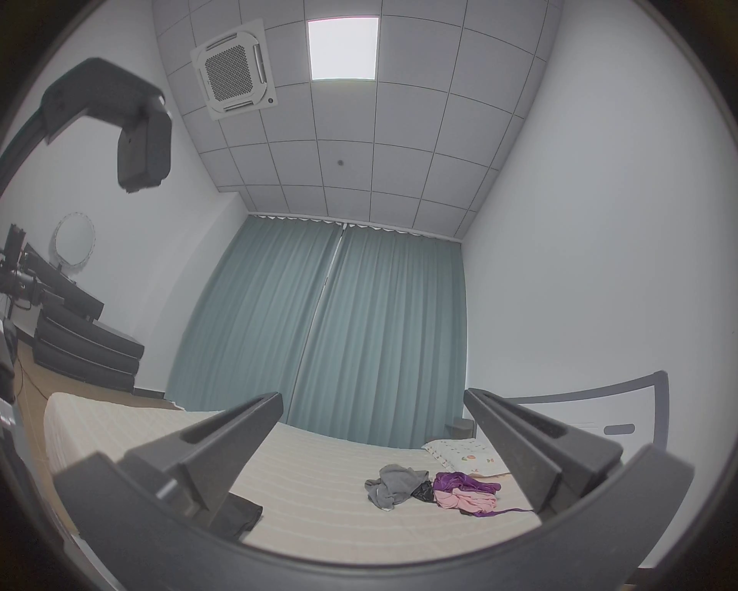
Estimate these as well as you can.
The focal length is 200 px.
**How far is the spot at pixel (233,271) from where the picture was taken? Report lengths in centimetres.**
Roughly 235.4 centimetres

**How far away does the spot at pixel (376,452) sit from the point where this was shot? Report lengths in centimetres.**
Roughly 114.2 centimetres

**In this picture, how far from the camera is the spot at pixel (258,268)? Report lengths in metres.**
Roughly 2.381 metres

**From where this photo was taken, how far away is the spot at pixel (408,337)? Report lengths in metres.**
Roughly 2.047 metres

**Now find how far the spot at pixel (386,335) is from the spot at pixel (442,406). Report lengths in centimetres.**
Roughly 93.0 centimetres

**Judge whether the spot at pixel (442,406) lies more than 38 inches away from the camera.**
Yes

